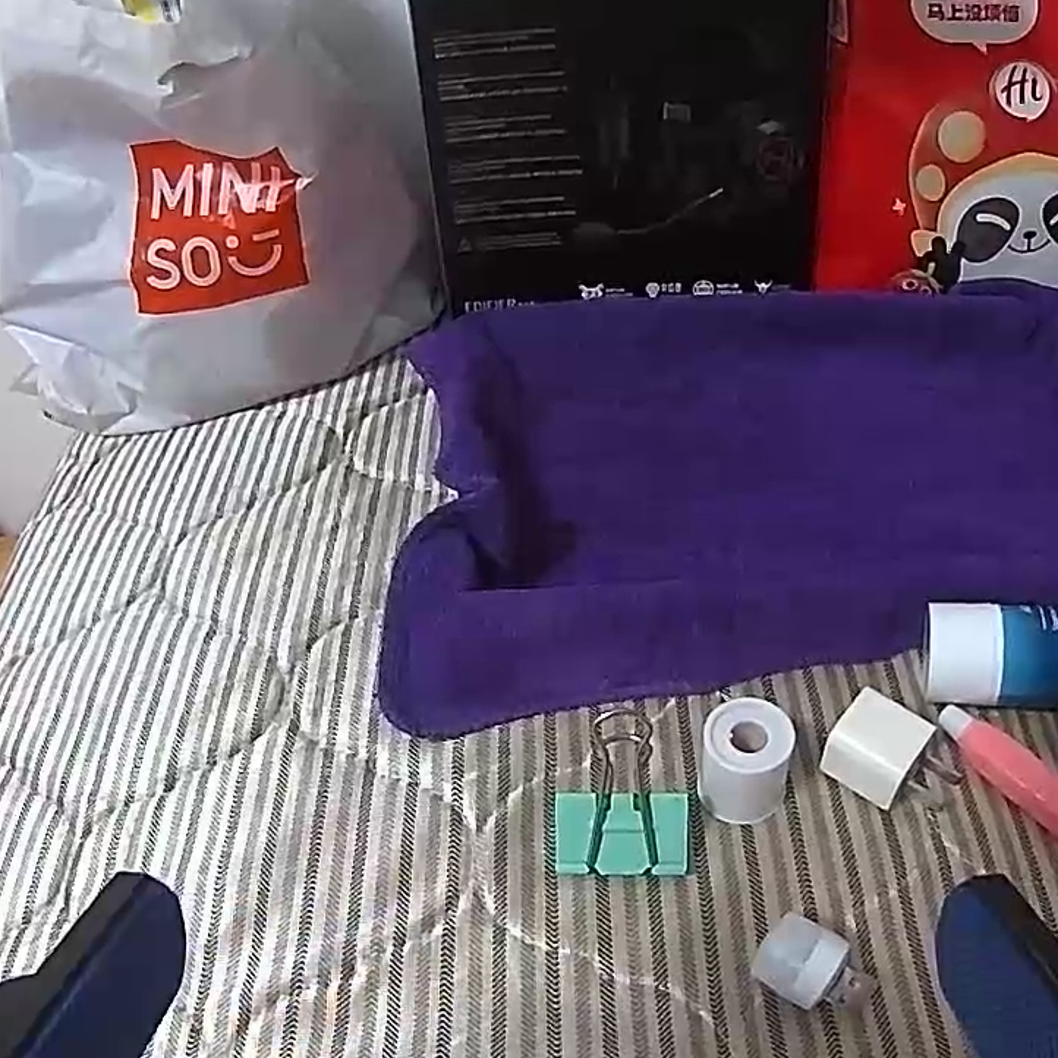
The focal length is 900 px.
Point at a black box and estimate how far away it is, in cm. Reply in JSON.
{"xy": [620, 120], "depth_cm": 40.7}
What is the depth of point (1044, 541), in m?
0.351
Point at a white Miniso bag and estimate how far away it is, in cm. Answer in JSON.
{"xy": [183, 194], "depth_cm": 35.5}
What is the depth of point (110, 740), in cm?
32.1
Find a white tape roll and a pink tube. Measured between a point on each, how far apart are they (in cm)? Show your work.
White tape roll: pixel (745, 761), depth ≈ 26.5 cm
Pink tube: pixel (1030, 794), depth ≈ 26.7 cm
Offset across the image ≈ 10.3 cm
Depth offset = 26.7 - 26.5 = 0.2 cm
Straight-line distance = √(offset across the image² + depth offset²) = √(10.3² + 0.2²) = 10.3 cm
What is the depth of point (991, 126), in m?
0.382
